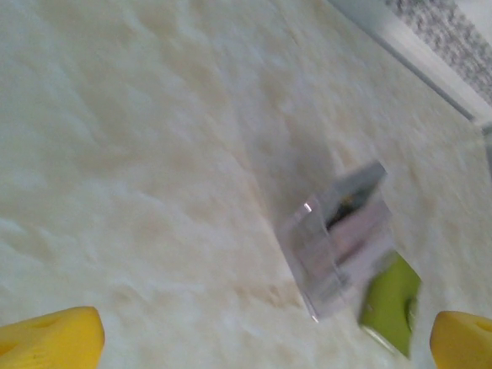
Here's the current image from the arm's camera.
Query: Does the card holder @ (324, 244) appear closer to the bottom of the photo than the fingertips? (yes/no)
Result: No
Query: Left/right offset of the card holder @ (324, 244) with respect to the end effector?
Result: 0.050 metres to the right
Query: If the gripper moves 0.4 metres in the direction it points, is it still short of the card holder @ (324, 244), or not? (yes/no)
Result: No
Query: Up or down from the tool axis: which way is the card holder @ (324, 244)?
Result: Down
